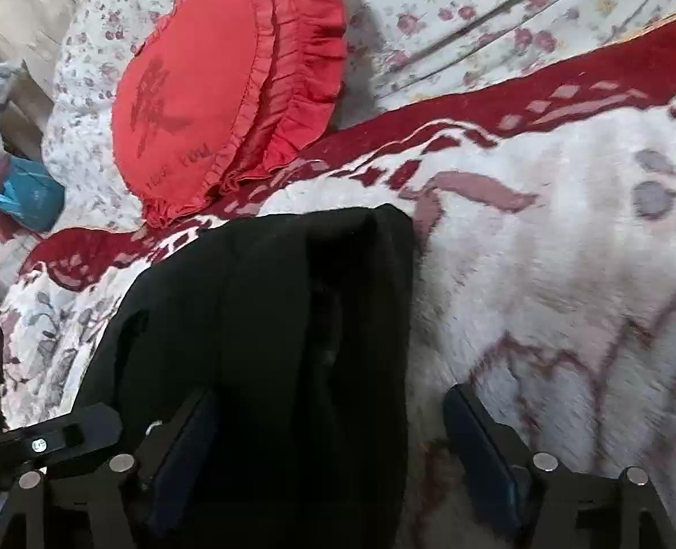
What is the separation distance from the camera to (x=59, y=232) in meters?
0.59

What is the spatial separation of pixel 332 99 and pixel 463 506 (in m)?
0.35

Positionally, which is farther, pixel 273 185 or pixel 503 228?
pixel 273 185

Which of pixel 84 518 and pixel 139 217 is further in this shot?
pixel 139 217

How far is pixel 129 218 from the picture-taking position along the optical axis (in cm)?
61.7

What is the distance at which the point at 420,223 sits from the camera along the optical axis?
0.556 feet

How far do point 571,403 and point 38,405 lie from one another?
613mm

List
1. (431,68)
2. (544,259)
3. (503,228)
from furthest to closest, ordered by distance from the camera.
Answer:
(431,68)
(503,228)
(544,259)

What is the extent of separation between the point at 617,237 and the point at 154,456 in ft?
0.58

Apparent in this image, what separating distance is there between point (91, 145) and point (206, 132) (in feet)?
1.69

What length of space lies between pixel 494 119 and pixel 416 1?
0.668 ft

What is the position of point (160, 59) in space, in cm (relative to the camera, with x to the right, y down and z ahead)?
(-21.7, -27.4, 33.9)

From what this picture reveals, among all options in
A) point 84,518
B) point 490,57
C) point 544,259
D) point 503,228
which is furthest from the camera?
point 490,57

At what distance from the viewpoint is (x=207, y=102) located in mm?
327

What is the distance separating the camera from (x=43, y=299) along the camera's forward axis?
0.49 meters

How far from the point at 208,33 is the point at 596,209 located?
1.282ft

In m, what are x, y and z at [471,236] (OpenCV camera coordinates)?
(0.060, -0.017, 0.149)

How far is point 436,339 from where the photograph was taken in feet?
0.41

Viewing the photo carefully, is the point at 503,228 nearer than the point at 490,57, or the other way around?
the point at 503,228

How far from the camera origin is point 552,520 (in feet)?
0.15

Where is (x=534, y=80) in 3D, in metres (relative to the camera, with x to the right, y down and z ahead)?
(0.169, -0.170, 0.236)

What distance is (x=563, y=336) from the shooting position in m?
0.11

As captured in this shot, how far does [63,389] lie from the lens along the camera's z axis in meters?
0.30
